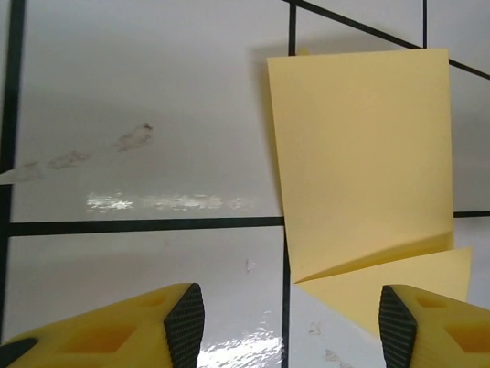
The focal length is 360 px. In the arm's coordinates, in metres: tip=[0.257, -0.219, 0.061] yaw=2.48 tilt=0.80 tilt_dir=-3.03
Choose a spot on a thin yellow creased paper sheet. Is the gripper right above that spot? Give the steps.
Thin yellow creased paper sheet: pixel (362, 120)
Spot straight below the gripper: (206, 266)
Offset right in the image ≈ 0.067 m
Offset up in the image ≈ 0.061 m
Image right, in the arm's axes = (cos(yaw), sin(yaw)) = (cos(2.48), sin(2.48)) = (-0.789, 0.614)
Image up, in the arm's axes = (-sin(yaw), cos(yaw)) = (-0.614, -0.789)
Move = offset right · image right + offset up · image up = 0.067 · (-0.789, 0.614) + 0.061 · (-0.614, -0.789) = (-0.090, -0.007) m
Target = tip + move = (0.257, -0.219) + (-0.090, -0.007) = (0.167, -0.226) m
Length of the move = √((-0.090)² + (-0.007)²) = 0.090 m
Lined up (within 0.02 m)? 0.090 ≥ 0.02, so no
